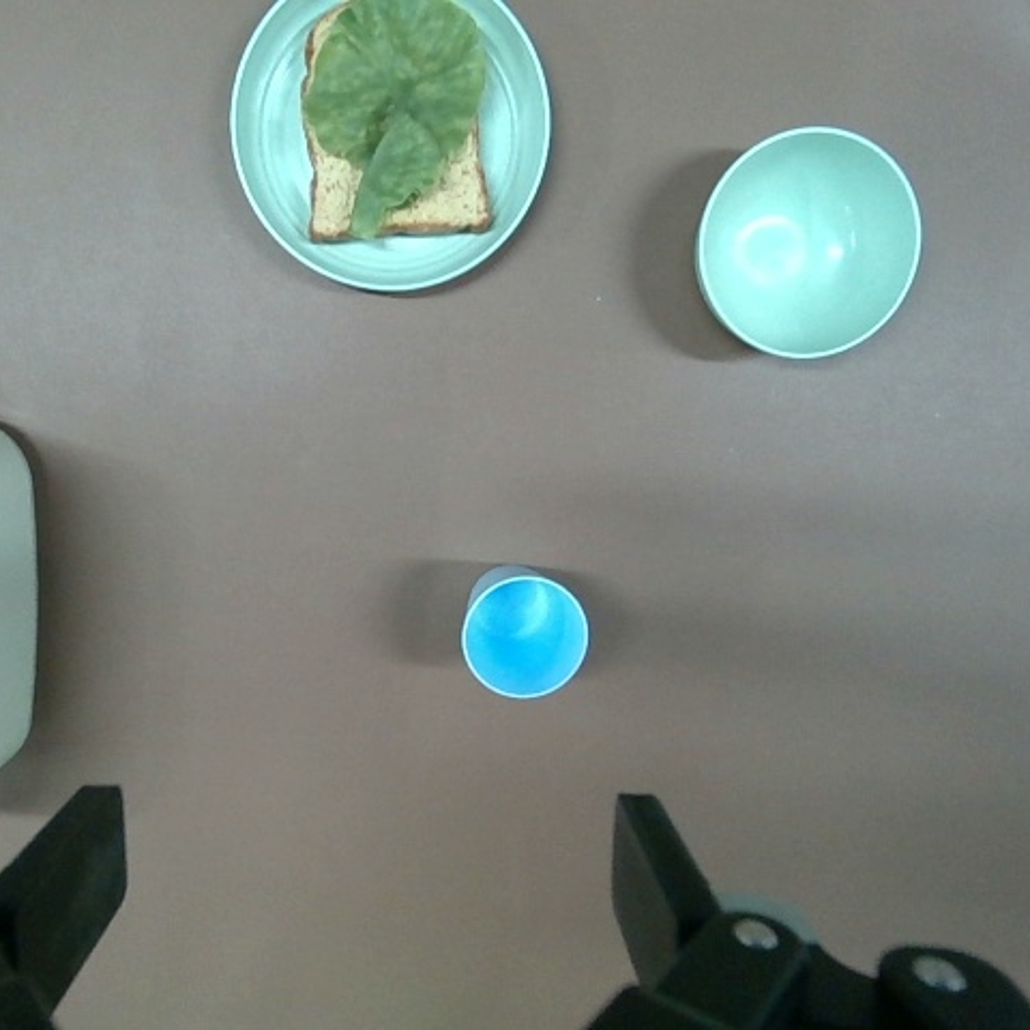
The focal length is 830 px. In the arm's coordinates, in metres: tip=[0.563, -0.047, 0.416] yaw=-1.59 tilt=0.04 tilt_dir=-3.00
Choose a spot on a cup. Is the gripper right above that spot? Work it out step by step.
Cup: at (524, 623)
Going straight down, the gripper lands at: (405, 537)
Error right in the image ≈ 0.082 m
Error up in the image ≈ -0.061 m
Image right, in the arm's axes = (cos(yaw), sin(yaw)) = (cos(-1.59), sin(-1.59)) = (-0.019, -1.000)
Image up, in the arm's axes = (-sin(yaw), cos(yaw)) = (1.000, -0.019)
Move = error right × image right + error up × image up = 0.082 × (-0.019, -1.000) + (-0.061) × (1.000, -0.019) = (-0.063, -0.081) m
New position = tip + move = (0.563, -0.047) + (-0.063, -0.081) = (0.500, -0.128) m
Distance to move = √((-0.063)² + (-0.081)²) = 0.103 m
Lined up (within 0.02 m)? 0.103 ≥ 0.02, so no
